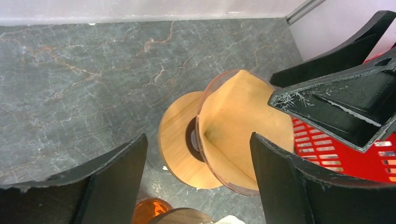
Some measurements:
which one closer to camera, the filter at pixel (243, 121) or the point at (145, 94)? The filter at pixel (243, 121) is in front.
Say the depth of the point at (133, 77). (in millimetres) About 372 millimetres from the camera.
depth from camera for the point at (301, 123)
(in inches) 19.0 inches.
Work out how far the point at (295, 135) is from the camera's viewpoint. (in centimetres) 50.6 centimetres.
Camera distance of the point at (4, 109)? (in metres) It's 0.275 metres away.
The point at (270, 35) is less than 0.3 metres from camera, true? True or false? False.
